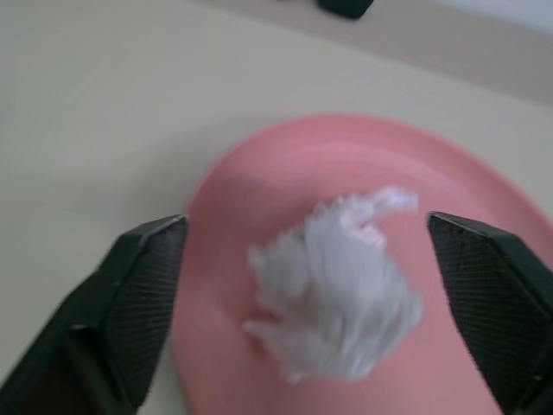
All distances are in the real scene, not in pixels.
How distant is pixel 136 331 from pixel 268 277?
9.2 centimetres

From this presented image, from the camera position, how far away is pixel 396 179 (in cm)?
20.7

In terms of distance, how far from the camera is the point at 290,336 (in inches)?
5.52

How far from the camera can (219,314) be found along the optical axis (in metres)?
0.141

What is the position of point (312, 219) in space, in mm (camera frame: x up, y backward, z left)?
(-6, -183, -22)

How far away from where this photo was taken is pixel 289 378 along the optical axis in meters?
0.132

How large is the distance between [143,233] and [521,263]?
80mm

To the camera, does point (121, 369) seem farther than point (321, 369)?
No

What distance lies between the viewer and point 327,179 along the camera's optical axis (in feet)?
0.654

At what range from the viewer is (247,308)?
14.6 centimetres

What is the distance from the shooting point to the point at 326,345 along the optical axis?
13.9cm

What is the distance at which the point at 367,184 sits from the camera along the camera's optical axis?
0.668 ft

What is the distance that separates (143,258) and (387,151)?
0.588ft

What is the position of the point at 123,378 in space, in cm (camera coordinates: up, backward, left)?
(-3.1, -6.2, 2.7)

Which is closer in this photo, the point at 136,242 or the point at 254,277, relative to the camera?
the point at 136,242

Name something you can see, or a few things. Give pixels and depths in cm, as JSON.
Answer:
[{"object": "white crumpled wad", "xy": [333, 290], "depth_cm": 15.4}]

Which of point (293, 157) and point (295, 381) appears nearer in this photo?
point (295, 381)
